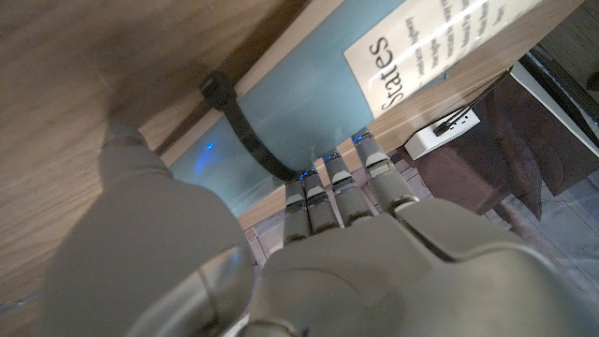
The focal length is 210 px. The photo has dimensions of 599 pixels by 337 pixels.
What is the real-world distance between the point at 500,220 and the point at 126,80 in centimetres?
67.2

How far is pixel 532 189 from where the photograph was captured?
48.6cm

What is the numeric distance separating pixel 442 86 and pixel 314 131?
0.960 feet

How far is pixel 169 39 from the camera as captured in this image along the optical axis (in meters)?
0.090

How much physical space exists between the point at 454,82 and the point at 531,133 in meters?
0.384

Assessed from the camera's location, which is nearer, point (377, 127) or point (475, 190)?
point (377, 127)

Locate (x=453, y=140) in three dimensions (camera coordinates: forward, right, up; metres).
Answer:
(0.530, 0.399, 0.080)

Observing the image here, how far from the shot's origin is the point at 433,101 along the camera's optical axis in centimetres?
33.5

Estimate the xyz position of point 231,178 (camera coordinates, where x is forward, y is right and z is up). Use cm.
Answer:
(11.6, -3.6, -0.2)

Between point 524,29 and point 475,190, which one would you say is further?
point 475,190

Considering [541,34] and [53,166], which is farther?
[541,34]

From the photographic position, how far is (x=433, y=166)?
0.513 m

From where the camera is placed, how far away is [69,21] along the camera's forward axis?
72 mm

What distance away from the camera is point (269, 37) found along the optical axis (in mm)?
109

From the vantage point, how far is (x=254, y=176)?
0.117 meters

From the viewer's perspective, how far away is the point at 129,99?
0.104 meters

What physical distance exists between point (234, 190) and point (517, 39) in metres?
0.398
